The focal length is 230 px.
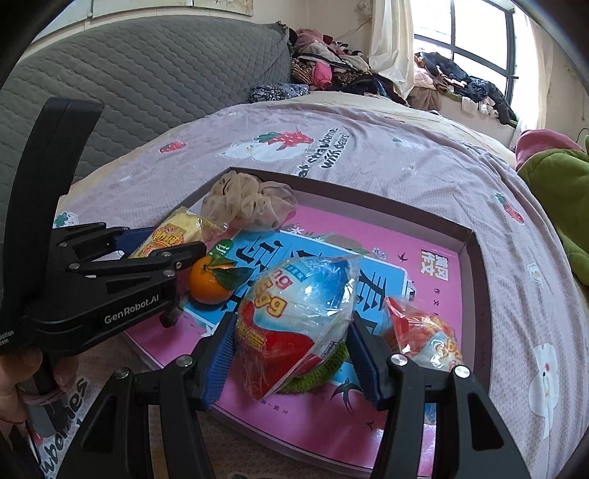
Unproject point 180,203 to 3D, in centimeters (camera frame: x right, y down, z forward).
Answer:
(-12.1, -5.8, 21.8)

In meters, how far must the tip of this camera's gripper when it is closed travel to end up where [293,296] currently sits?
0.041

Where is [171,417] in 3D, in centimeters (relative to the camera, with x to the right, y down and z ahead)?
(-3.5, 4.7, 4.7)

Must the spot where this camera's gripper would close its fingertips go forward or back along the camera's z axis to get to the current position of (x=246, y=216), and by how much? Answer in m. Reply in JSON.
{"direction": "forward", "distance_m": 0.066}

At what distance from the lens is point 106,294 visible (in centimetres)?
7.2

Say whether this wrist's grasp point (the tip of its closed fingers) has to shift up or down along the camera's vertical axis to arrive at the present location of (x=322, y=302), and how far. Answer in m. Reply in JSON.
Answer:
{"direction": "up", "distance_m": 0.017}

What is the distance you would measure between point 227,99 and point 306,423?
3.778 ft

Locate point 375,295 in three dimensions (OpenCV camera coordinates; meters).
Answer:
(0.065, 0.030, 0.168)

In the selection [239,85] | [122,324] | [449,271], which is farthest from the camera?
[239,85]

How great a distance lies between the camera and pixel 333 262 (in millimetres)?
111

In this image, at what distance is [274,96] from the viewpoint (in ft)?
2.990

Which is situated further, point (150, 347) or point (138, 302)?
point (150, 347)

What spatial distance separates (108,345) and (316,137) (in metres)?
0.463

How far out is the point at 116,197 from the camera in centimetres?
29.4

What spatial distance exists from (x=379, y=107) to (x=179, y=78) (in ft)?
2.875

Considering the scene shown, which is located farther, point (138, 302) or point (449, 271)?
point (449, 271)

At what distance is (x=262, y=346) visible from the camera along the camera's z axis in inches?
3.49

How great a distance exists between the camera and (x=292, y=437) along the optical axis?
4.00 inches

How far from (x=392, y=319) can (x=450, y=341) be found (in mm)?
36

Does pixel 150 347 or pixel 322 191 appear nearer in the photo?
pixel 150 347

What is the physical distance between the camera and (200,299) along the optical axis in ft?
0.506

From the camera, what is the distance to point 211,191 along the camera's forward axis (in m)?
0.213

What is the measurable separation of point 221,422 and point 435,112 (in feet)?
7.777

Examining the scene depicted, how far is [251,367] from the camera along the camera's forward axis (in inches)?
3.72

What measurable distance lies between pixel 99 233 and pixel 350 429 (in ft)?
0.715

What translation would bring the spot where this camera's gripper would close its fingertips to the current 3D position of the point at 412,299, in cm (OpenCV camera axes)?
(9.6, -0.2, 3.4)

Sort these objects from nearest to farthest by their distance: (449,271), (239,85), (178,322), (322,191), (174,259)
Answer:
1. (174,259)
2. (178,322)
3. (449,271)
4. (322,191)
5. (239,85)
